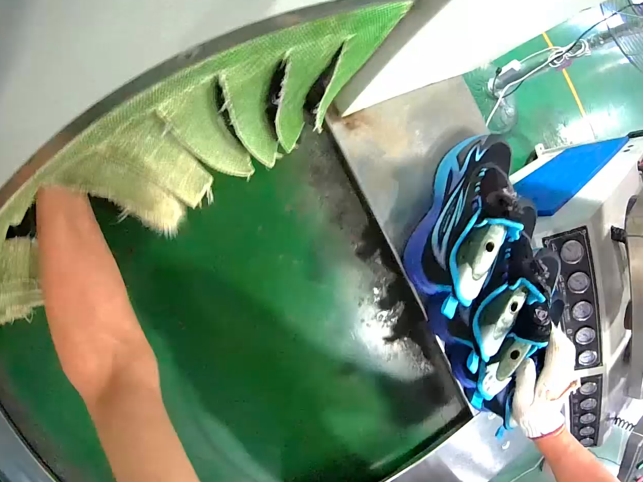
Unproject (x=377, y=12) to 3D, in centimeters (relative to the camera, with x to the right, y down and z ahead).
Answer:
(2.9, -13.7, 15.1)

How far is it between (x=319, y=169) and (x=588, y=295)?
646 millimetres

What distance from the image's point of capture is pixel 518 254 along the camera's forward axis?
0.337 m

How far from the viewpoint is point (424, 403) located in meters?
0.449

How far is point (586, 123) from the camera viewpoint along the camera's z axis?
4.634ft

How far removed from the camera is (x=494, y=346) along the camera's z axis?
1.035 feet

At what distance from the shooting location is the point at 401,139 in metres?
0.391

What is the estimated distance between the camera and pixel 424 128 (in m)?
0.398

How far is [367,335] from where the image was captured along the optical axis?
1.385 ft

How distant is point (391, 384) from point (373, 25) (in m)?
0.450

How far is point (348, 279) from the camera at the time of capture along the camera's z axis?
41.2cm

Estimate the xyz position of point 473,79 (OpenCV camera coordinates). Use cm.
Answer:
(66.7, -74.1, 117.2)

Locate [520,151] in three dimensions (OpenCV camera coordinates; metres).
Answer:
(0.954, -0.439, 1.266)

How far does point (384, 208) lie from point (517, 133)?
1299mm

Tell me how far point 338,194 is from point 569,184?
26.51 inches

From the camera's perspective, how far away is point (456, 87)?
41.1 centimetres
